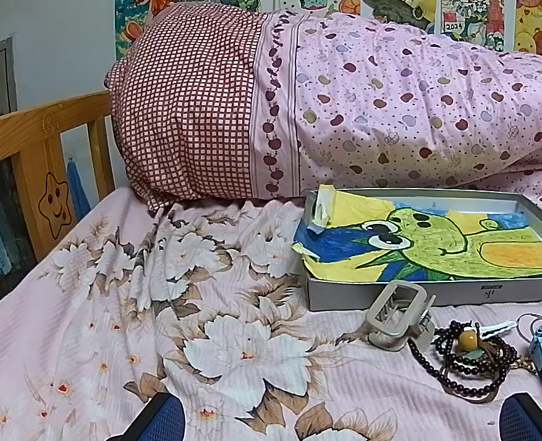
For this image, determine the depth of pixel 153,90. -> 584 mm
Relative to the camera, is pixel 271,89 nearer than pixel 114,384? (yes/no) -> no
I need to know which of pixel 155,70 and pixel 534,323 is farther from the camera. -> pixel 155,70
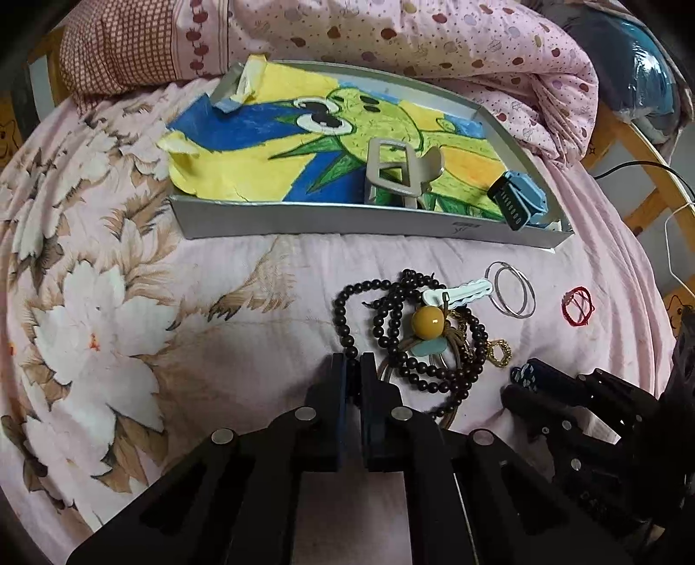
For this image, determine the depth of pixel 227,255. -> 140 mm
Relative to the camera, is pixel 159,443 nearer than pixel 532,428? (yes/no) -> yes
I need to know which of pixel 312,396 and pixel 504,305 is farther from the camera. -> pixel 504,305
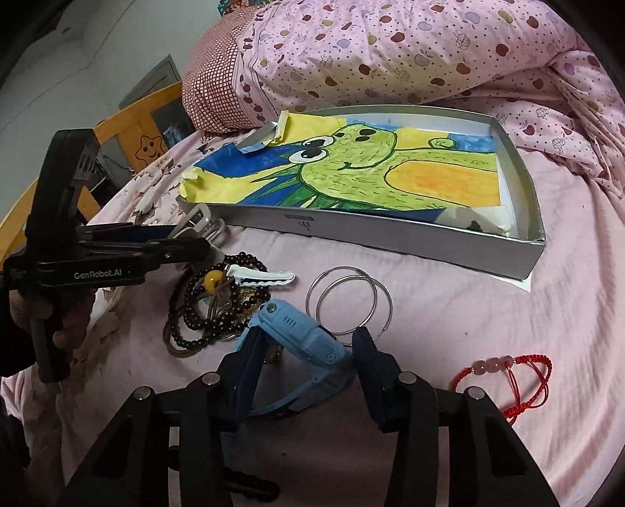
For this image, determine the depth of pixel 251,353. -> 91 mm
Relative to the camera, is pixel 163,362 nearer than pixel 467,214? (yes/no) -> no
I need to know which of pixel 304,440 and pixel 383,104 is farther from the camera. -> pixel 383,104
